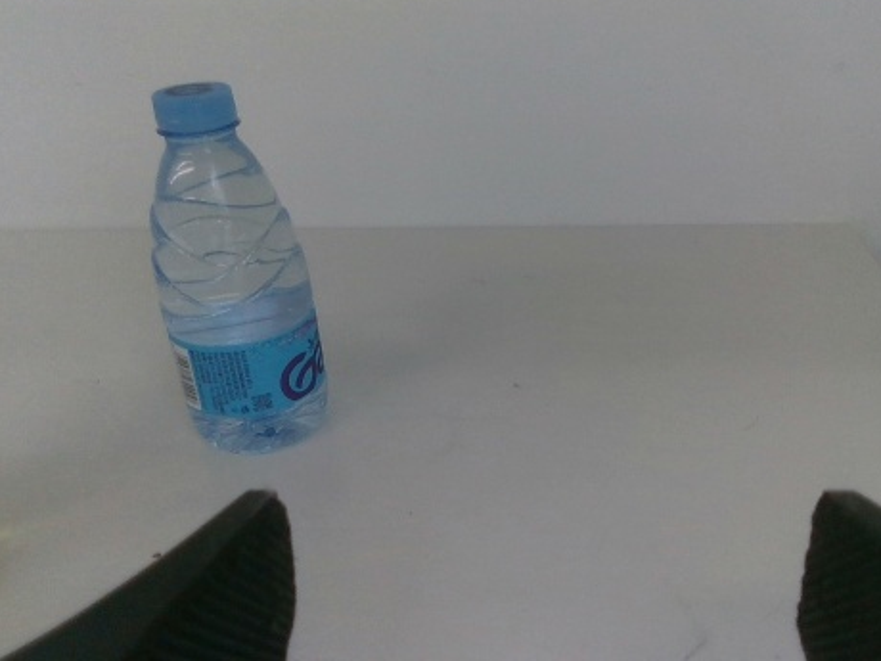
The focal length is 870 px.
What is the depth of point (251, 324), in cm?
37.4
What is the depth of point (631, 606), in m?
0.317
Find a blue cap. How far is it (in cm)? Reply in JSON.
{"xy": [192, 106], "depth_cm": 33.9}
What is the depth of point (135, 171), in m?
0.652
